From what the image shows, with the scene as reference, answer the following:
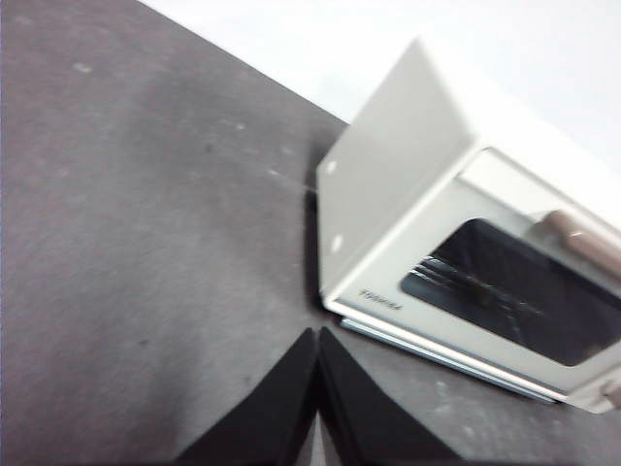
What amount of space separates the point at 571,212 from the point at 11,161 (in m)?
0.39

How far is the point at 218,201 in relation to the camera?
418 millimetres

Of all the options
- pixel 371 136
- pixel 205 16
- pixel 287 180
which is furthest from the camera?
pixel 205 16

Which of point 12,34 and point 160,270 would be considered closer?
point 160,270

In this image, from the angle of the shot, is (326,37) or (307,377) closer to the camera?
(307,377)

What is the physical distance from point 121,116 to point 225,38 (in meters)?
0.30

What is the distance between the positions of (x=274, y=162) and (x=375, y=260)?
244 millimetres

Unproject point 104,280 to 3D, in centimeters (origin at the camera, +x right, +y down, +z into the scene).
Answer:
(-14.1, 3.1, 29.3)

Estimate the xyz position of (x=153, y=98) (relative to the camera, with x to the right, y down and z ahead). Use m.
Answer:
(-0.177, -0.145, 0.476)

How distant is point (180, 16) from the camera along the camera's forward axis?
2.093 feet

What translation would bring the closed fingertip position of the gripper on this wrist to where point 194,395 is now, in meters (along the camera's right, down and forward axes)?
(-0.078, 0.071, 0.152)

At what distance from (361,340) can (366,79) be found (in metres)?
0.45

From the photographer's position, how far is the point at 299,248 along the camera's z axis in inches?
17.27

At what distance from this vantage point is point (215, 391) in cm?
28.5

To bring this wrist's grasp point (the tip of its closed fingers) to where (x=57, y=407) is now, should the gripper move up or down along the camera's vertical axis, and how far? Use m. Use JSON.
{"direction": "down", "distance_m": 0.061}

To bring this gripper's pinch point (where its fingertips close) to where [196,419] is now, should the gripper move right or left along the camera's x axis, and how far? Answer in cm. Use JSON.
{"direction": "left", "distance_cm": 7.4}

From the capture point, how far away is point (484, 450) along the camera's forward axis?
389 mm

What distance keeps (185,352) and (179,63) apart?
0.41 m

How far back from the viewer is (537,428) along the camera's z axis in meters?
0.46

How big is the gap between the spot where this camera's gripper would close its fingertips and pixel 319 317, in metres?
0.27

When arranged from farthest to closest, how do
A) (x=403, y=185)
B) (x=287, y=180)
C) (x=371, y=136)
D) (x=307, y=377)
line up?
1. (x=287, y=180)
2. (x=371, y=136)
3. (x=403, y=185)
4. (x=307, y=377)

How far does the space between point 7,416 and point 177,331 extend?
10.4cm

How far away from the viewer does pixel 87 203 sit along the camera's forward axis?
329mm

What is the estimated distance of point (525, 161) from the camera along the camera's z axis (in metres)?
0.27

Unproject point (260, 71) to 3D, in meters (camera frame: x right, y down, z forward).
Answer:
(-0.089, -0.253, 0.689)

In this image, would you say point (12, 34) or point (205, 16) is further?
point (205, 16)

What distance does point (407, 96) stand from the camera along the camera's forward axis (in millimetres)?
372
